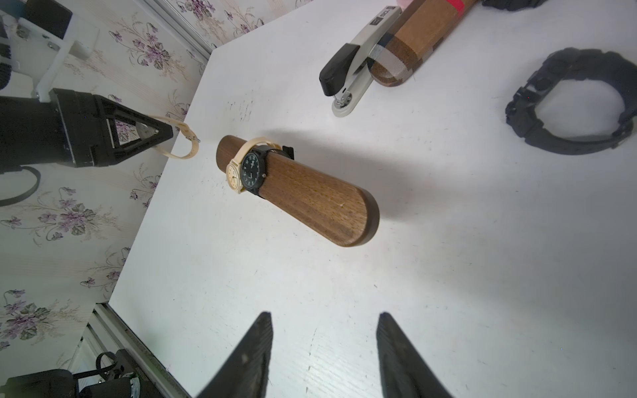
If I widen the canvas only on the side opposite where the black-dialled watch at (x=253, y=169) lies relative to the gripper, do I extend the right or left edge? -> right
If a plate must go to the left of both the chunky black watch at (x=569, y=64) and the black-dialled watch at (x=253, y=169) in the image, which one must it go beside, the black-dialled watch at (x=253, y=169) or the chunky black watch at (x=569, y=64)? -> the black-dialled watch
If this scene were split into depth-ordered layers for compositing, would the layer for the cream watch at (x=233, y=174) sit below the layer for the chunky black watch at (x=569, y=64)? -> yes
Panning which way, right or left, would carry the chunky black watch at (x=569, y=64) out of view before it ever reaches the centre? -> left
Scrolling through this picture from its upper end, which of the chunky black watch at (x=569, y=64) or the cream watch at (x=233, y=174) do you come across first? -> the chunky black watch
